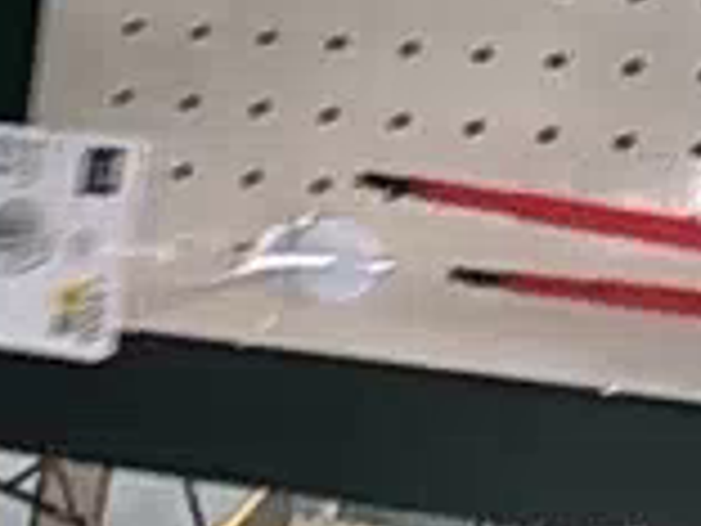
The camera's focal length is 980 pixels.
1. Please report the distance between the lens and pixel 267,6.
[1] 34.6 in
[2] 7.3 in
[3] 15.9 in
3
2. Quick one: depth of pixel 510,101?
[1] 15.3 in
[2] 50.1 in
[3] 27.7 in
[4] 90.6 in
1
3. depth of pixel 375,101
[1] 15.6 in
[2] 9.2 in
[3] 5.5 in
1
